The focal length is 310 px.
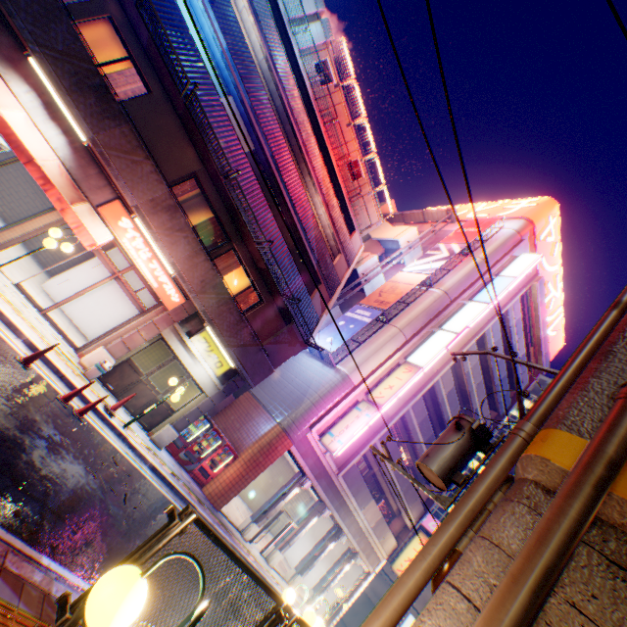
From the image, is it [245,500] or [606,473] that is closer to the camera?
[606,473]

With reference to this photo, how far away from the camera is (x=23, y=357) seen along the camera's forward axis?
25.6ft

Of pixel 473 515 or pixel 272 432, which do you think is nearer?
pixel 473 515

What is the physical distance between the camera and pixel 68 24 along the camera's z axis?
8.25 metres

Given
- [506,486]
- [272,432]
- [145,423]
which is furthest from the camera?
[272,432]

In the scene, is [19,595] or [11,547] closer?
[19,595]

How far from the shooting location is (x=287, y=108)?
15.9 m

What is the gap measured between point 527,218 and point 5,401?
30822mm

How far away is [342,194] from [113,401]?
17.5m

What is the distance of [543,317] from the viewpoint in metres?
27.8

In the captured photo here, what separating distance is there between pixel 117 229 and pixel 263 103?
8.51m

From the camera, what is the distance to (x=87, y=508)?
630 cm

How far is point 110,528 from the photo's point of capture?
6.56 metres

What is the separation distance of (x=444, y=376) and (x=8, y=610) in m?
22.4

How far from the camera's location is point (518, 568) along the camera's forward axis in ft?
6.08

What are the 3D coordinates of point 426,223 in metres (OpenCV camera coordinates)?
(11.72, -9.28, 32.47)

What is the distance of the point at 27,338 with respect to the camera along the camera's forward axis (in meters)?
8.43

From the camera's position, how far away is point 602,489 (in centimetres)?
205

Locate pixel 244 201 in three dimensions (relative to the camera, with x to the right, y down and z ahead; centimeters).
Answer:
(-236, -383, 1070)

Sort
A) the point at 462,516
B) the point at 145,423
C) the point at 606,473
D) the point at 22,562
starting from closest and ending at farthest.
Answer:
the point at 606,473 < the point at 462,516 < the point at 22,562 < the point at 145,423

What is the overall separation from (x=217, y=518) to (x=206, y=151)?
14.8 metres

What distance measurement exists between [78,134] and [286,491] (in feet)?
57.9

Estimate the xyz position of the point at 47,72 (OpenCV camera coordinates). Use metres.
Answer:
(-6.98, -6.34, 8.23)
